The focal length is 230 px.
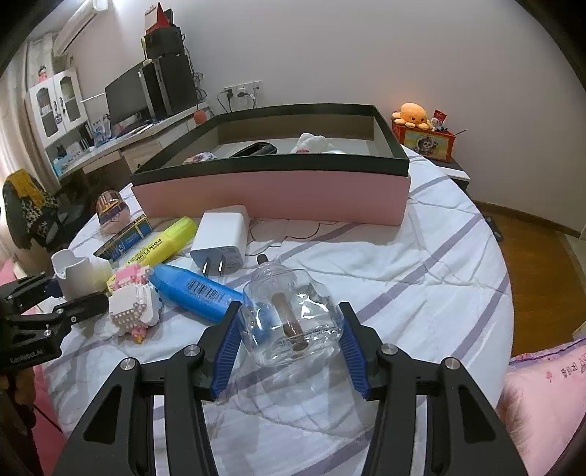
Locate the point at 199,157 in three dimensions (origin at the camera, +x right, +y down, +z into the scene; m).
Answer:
(-0.120, -0.126, 0.269)

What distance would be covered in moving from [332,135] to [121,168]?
2.263 metres

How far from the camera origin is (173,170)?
0.180 m

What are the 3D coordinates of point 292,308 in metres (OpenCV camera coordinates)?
(0.002, 0.028, 0.109)

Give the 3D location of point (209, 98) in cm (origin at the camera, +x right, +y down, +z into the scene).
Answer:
(-49.2, -95.1, 111.1)

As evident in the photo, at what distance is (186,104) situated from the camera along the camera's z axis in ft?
3.234

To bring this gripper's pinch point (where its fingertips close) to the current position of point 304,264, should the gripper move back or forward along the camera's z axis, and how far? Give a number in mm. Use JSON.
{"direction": "forward", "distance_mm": 23}

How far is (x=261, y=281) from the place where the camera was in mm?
126

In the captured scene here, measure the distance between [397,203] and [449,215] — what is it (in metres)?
0.067

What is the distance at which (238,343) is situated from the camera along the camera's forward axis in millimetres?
103

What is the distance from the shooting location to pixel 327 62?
2.820 feet

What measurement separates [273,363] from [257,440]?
4.1 cm

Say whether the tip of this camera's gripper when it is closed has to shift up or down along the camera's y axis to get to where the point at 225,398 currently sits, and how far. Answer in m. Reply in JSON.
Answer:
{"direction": "down", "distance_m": 0.039}

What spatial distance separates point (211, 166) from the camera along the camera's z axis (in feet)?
0.560

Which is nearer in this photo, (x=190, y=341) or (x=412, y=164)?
(x=190, y=341)

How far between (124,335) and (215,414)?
0.091 metres

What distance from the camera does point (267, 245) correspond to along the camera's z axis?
0.172 metres

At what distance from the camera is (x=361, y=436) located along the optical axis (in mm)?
73

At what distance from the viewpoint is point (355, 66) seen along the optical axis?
0.844m

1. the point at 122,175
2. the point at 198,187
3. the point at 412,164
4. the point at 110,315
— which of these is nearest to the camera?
the point at 110,315

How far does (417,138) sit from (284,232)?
1072 millimetres

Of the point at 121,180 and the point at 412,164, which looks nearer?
the point at 412,164

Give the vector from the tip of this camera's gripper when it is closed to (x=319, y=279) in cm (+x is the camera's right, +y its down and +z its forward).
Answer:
(1.9, -1.8, 1.3)

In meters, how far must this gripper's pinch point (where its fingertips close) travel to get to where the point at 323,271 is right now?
0.036

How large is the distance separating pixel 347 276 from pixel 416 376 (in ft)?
0.274

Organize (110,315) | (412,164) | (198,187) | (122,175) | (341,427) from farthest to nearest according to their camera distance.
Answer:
1. (122,175)
2. (412,164)
3. (198,187)
4. (110,315)
5. (341,427)

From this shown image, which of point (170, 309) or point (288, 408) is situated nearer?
point (288, 408)
